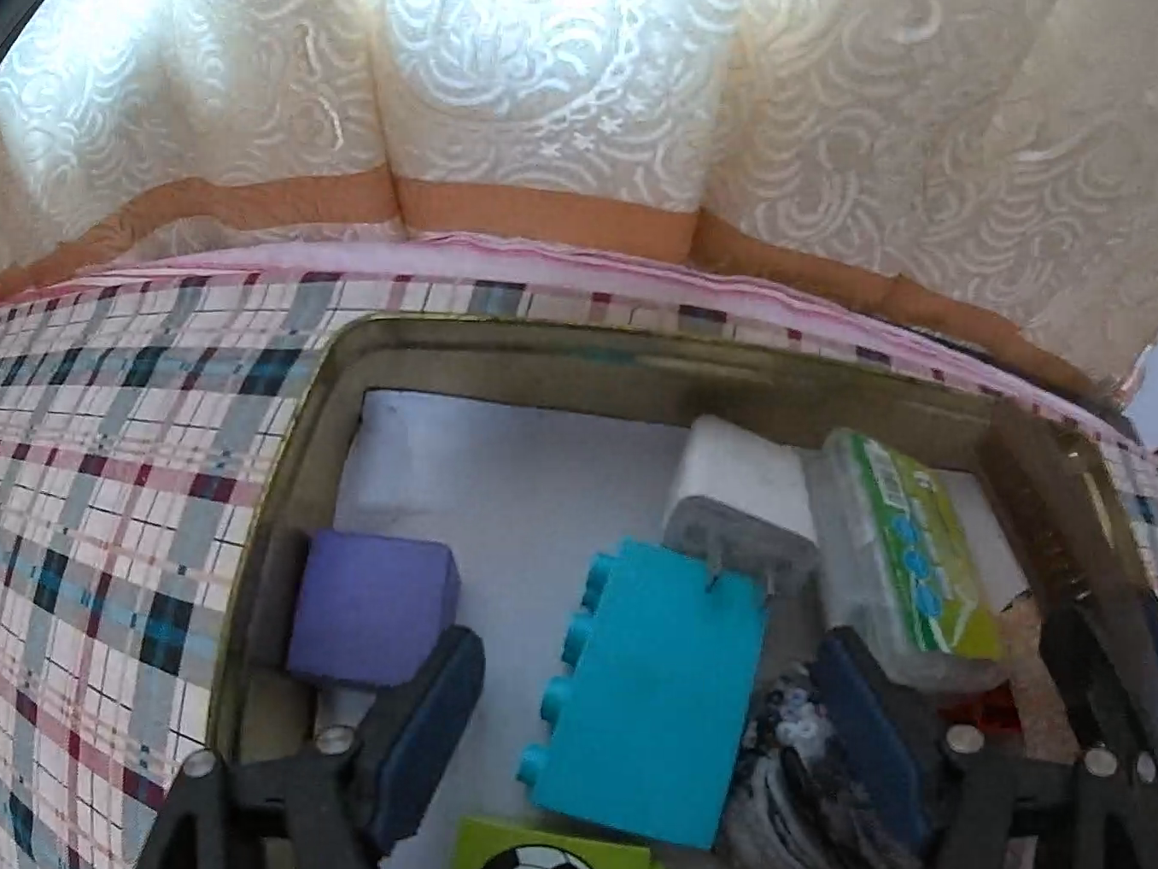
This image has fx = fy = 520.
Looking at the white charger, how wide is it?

3.6 centimetres

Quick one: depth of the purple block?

11.0 centimetres

